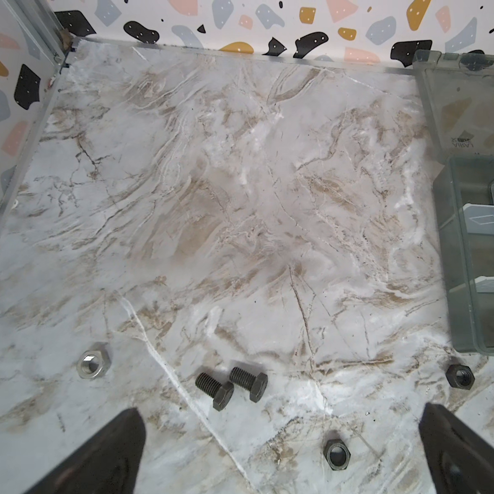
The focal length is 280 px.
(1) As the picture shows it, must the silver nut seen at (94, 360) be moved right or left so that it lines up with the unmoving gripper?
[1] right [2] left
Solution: 1
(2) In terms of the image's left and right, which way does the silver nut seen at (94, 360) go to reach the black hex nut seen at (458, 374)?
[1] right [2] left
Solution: 1
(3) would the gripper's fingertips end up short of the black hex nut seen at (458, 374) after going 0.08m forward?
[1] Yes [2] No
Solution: 1
